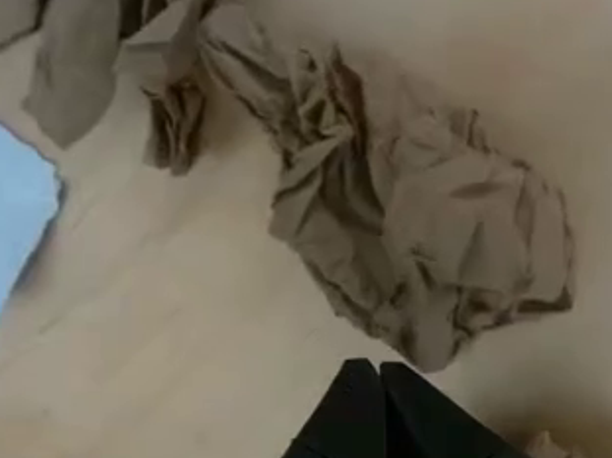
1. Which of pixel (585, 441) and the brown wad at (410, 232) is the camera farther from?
pixel (585, 441)
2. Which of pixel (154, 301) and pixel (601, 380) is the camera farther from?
pixel (154, 301)
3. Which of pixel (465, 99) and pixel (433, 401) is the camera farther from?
pixel (465, 99)
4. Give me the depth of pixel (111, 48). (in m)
roughly 0.132 m
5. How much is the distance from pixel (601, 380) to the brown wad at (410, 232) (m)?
roughly 0.070 m
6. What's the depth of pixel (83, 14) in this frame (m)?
roughly 0.129 m
